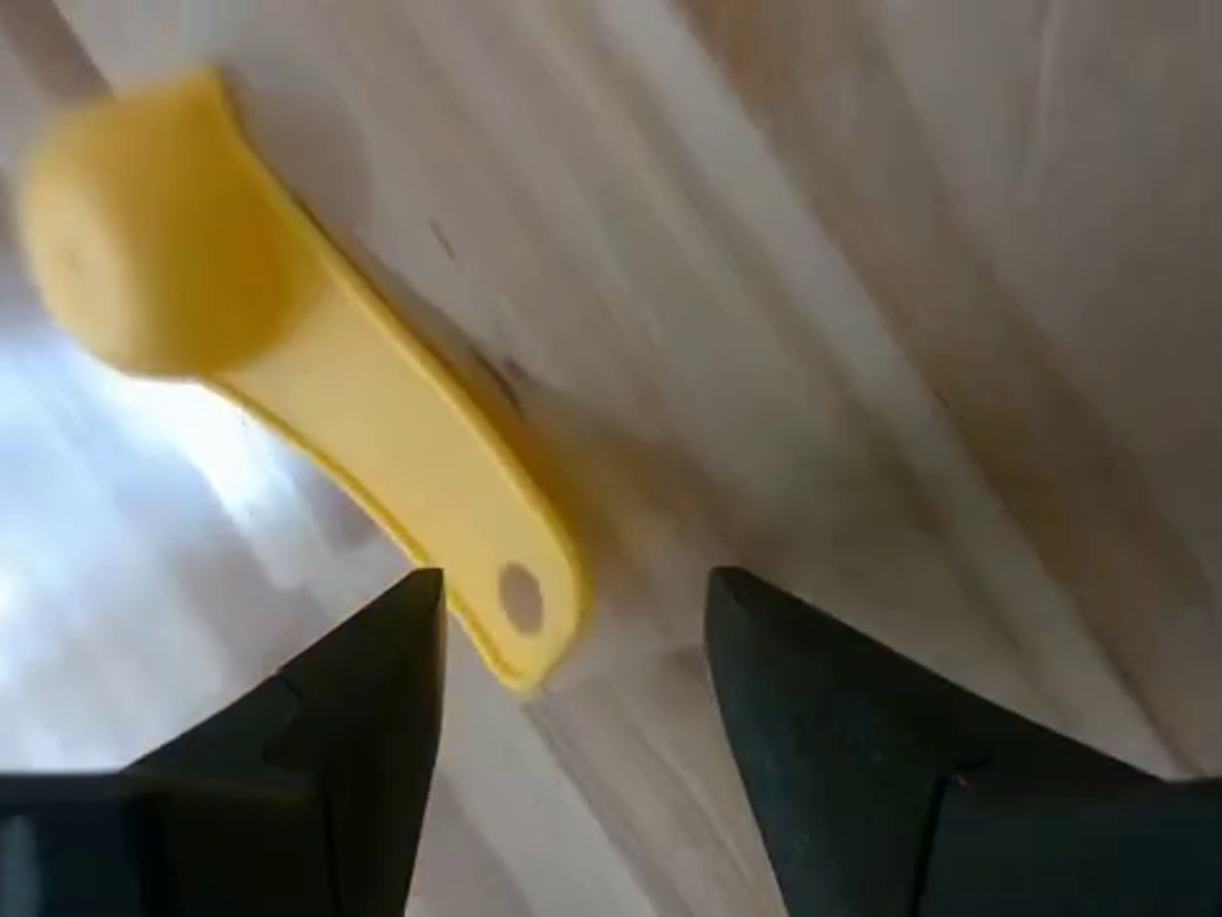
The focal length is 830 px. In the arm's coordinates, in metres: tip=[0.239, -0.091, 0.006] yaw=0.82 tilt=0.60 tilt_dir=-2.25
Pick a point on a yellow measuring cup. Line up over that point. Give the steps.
Yellow measuring cup: at (291, 360)
Going straight down, the gripper lands at: (649, 554)
Gap right in the image ≈ -0.067 m
Gap up in the image ≈ 0.021 m
Image right, in the arm's axes = (cos(yaw), sin(yaw)) = (cos(0.82), sin(0.82)) = (0.682, 0.731)
Image up, in the arm's axes = (-sin(yaw), cos(yaw)) = (-0.731, 0.682)
Move = gap right × image right + gap up × image up = -0.067 × (0.682, 0.731) + 0.021 × (-0.731, 0.682) = (-0.061, -0.035) m
Target = tip + move = (0.239, -0.091) + (-0.061, -0.035) = (0.178, -0.126) m
Length of the move = √((-0.061)² + (-0.035)²) = 0.070 m
Already lined up (within 0.02 m)? 0.070 ≥ 0.02, so no
